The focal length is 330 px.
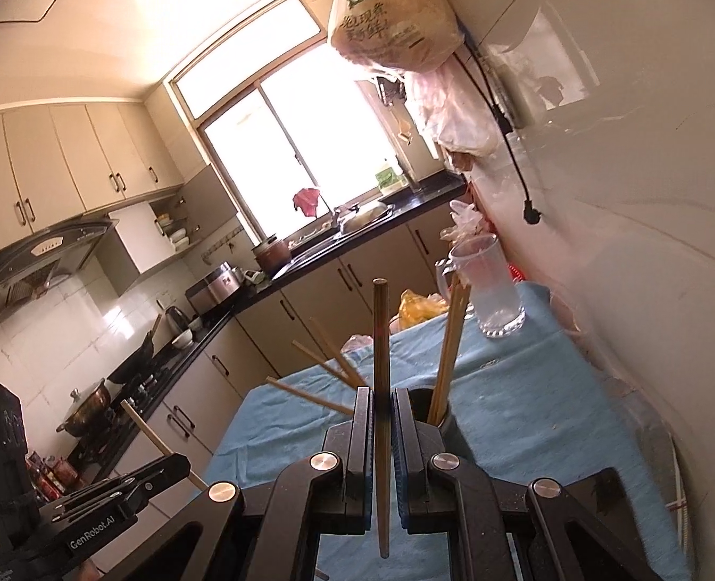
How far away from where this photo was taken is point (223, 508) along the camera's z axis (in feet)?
0.185

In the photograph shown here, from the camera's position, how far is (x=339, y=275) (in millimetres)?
1639

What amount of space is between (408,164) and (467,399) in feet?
5.632

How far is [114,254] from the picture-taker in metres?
1.518

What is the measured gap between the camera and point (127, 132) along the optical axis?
1.627 meters

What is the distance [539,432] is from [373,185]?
1942mm

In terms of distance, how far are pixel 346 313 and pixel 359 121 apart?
122.4 centimetres

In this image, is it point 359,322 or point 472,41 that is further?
point 359,322

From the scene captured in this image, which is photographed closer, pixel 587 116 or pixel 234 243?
pixel 587 116

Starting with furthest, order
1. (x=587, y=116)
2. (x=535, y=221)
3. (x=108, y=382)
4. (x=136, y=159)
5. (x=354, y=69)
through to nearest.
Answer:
(x=136, y=159) > (x=108, y=382) > (x=535, y=221) > (x=354, y=69) > (x=587, y=116)

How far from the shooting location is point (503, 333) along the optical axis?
19.20 inches

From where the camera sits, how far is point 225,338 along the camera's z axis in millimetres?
1667

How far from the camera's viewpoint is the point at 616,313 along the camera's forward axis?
0.414m

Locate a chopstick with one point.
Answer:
(381, 348)

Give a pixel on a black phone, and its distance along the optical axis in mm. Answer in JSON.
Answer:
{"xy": [611, 498], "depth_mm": 174}

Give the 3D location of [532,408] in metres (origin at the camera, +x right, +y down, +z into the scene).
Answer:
(0.210, 0.140, 0.332)

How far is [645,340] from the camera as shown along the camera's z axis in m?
0.329

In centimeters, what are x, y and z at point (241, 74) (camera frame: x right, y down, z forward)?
(-84.3, -154.7, 184.6)

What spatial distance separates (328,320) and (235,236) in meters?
1.020
